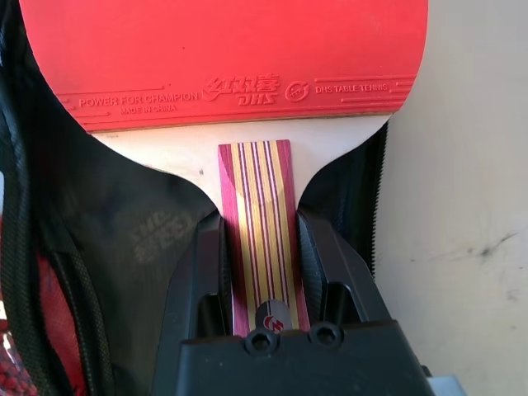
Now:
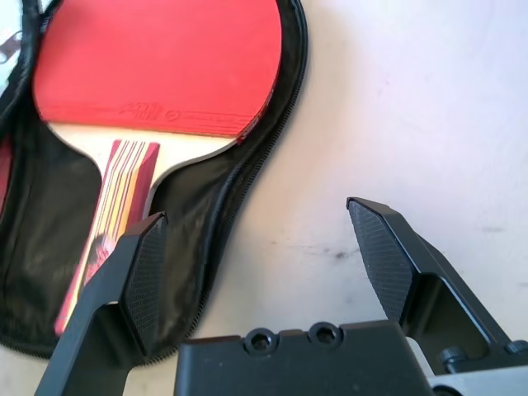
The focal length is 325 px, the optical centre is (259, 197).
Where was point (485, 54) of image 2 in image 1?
out of view
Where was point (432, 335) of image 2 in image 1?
on the gripper
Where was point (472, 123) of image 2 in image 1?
out of view
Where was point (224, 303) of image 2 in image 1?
hidden
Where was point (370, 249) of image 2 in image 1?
on the gripper
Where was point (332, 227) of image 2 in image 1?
[470, 222]
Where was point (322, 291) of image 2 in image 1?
[482, 295]
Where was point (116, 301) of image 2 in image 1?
on the gripper
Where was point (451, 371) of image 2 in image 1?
on the gripper
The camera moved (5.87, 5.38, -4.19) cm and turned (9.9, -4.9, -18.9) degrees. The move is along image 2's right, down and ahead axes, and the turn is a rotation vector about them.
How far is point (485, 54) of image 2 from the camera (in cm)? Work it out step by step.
In image 1: out of view, so can't triangulate
Depth by eye: about 19.3 cm
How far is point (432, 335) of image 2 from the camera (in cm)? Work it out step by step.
In image 1: it moves with the camera, so can't triangulate
Depth by eye: about 8.2 cm
